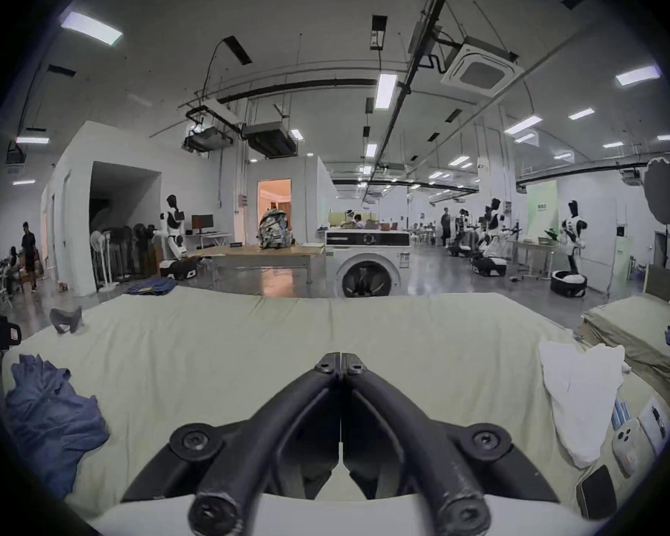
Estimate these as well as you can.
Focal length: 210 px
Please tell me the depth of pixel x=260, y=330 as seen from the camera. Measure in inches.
Looks like 24.0 inches.
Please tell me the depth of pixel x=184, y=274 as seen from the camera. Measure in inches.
Looks like 120.6 inches.
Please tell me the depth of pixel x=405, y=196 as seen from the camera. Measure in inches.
Looks like 272.0 inches.
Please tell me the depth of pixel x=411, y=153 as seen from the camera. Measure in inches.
Looks like 281.7 inches.
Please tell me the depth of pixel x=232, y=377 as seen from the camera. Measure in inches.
Looks like 15.3 inches.
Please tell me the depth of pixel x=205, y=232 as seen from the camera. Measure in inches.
Looks like 196.6 inches.
